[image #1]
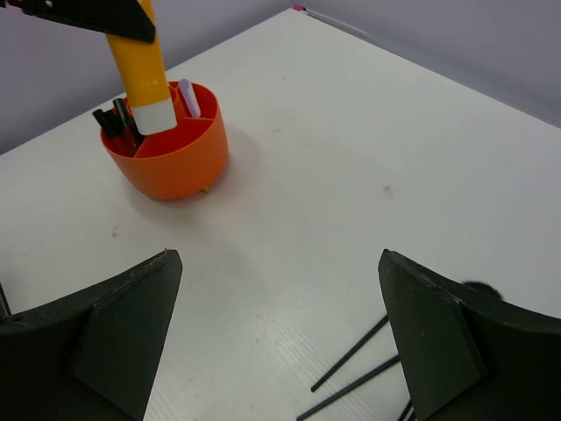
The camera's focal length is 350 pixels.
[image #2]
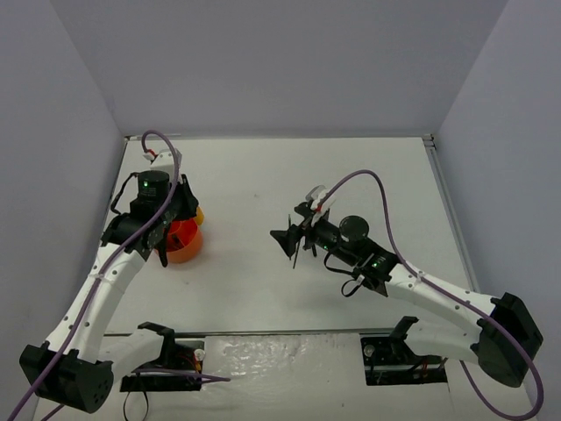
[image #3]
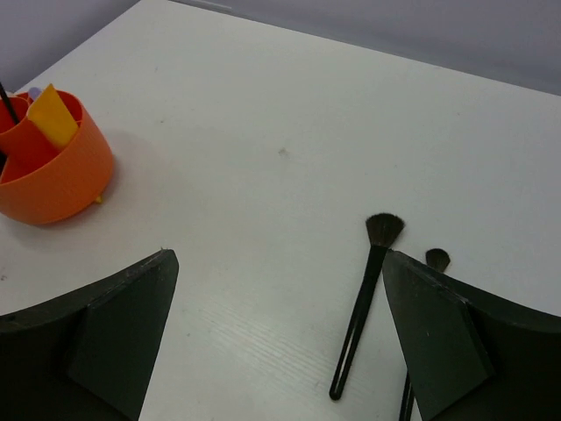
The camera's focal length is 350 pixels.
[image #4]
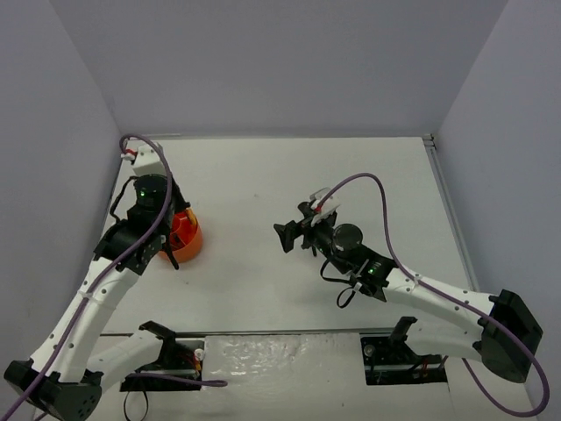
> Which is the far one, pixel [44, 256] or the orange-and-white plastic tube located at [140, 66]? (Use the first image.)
Pixel [44, 256]
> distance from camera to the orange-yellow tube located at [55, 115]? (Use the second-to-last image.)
About 34.1 centimeters
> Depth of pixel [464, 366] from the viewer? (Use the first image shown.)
About 7.9 centimeters
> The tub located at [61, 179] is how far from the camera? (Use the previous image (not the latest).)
About 36.2 centimeters
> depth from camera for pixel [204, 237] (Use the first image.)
About 42.5 centimeters
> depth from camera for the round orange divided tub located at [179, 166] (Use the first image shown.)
About 40.1 centimeters
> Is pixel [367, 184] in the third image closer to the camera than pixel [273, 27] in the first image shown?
Yes
